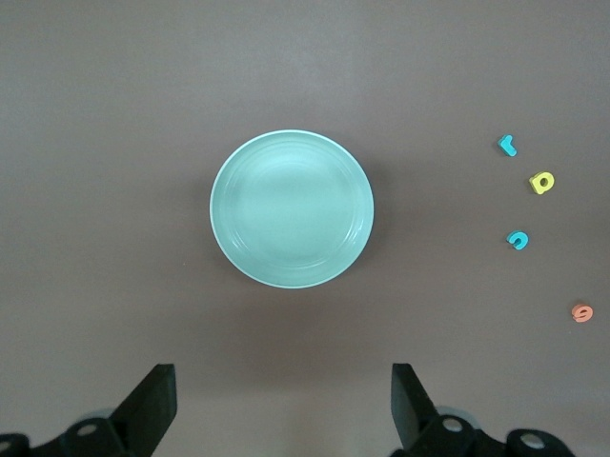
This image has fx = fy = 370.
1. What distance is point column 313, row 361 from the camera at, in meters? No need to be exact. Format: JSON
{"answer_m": 0.54}
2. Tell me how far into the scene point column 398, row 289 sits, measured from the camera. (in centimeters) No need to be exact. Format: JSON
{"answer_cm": 51}
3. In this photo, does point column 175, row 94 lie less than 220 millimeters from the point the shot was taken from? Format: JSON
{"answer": false}
